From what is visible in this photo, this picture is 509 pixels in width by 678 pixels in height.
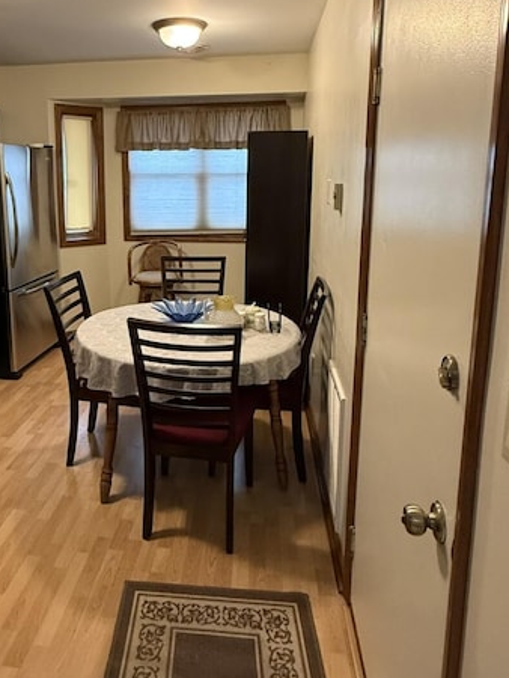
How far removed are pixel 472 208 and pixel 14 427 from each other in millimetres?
3036

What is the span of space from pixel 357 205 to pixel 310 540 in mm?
1410

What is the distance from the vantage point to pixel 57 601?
1980 millimetres

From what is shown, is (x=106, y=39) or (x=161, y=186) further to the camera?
(x=161, y=186)

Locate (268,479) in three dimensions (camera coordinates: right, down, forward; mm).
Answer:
(43, 680, 2822)

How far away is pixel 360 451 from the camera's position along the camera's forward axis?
1837 mm

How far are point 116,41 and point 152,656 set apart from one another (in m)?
3.66

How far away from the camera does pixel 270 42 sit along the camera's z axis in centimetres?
378

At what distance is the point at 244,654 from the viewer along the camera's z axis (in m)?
1.87

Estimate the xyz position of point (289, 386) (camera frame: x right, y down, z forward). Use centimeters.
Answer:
(15, 20, 265)

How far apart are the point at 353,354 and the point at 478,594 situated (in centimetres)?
104

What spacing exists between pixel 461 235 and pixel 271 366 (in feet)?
4.90

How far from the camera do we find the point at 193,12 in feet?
9.59

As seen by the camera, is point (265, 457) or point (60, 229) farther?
point (60, 229)

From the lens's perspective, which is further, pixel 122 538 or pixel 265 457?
pixel 265 457

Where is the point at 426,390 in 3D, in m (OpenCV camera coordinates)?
(0.34, 0.09, 1.16)

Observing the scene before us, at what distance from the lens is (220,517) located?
8.21 ft

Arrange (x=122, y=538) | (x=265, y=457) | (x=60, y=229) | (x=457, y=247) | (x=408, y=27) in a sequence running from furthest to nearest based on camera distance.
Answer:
(x=60, y=229) → (x=265, y=457) → (x=122, y=538) → (x=408, y=27) → (x=457, y=247)

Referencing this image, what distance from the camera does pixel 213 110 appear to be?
4.61 m

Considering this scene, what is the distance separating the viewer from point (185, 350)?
202 centimetres

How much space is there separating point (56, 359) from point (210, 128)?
8.32 ft

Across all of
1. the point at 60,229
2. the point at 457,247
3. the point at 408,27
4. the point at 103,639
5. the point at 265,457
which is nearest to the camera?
the point at 457,247

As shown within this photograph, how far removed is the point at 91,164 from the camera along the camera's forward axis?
4.67 meters
